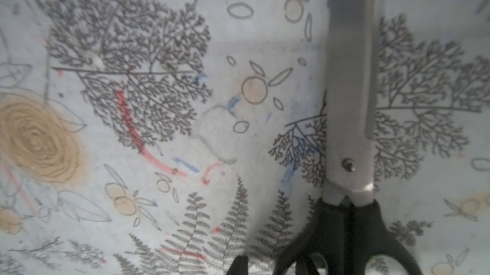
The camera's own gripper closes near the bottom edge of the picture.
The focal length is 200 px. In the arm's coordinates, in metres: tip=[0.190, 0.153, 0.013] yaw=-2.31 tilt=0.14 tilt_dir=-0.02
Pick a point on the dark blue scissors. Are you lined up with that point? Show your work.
Dark blue scissors: pixel (346, 235)
Spot straight below the gripper: (272, 262)
Gap right in the picture ≈ 0.029 m
Gap up in the picture ≈ 0.026 m
Picture right, in the arm's axes = (cos(yaw), sin(yaw)) = (cos(-2.31), sin(-2.31)) = (-0.674, -0.739)
Picture up, in the arm's axes = (-sin(yaw), cos(yaw)) = (0.739, -0.674)
Move = gap right × picture right + gap up × picture up = 0.029 × (-0.674, -0.739) + 0.026 × (0.739, -0.674) = (0.000, -0.039) m
Target = tip + move = (0.190, 0.153) + (0.000, -0.039) = (0.190, 0.114) m
Length of the move = √(0.000² + (-0.039)²) = 0.039 m
Lined up (within 0.02 m)? 0.039 ≥ 0.02, so no
